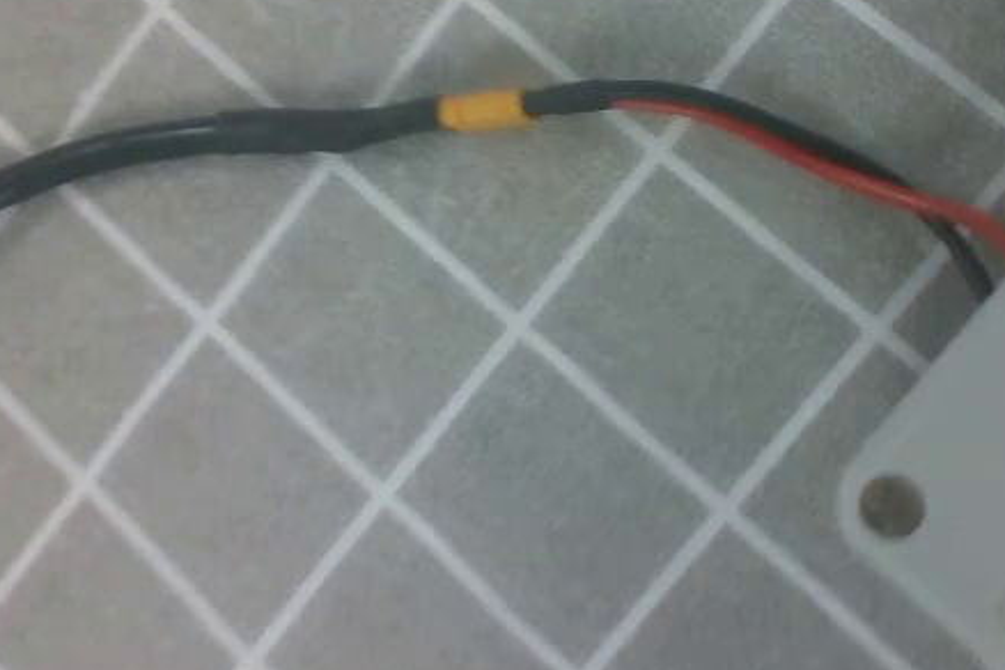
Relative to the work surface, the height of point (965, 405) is 65 millimeters.
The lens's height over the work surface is 232 millimeters.
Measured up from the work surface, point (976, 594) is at 65 millimeters.
